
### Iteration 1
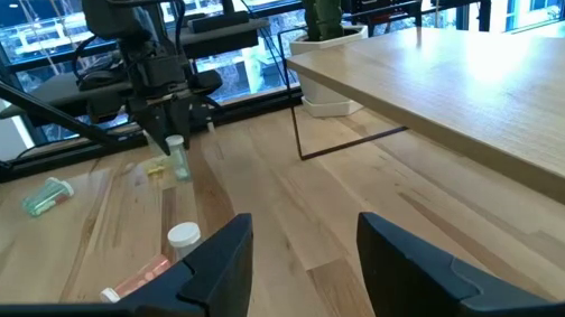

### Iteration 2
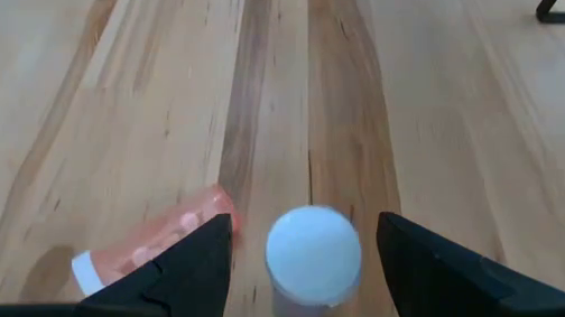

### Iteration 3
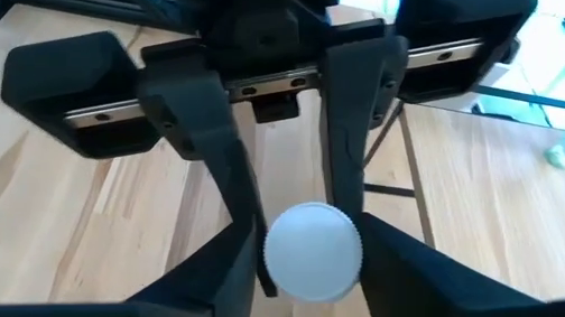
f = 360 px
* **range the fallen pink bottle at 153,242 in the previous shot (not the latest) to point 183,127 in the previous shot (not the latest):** 7 cm
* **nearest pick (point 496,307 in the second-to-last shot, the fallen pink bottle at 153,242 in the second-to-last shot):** Point 496,307 in the second-to-last shot
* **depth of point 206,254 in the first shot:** 8 cm
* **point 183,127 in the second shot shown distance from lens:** 19 cm
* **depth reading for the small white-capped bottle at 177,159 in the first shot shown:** 53 cm
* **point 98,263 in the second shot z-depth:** 14 cm
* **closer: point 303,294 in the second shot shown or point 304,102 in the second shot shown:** Point 303,294 in the second shot shown
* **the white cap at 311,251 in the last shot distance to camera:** 10 cm
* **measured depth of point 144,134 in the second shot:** 19 cm
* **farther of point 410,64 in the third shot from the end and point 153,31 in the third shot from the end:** Point 153,31 in the third shot from the end
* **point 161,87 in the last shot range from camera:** 13 cm
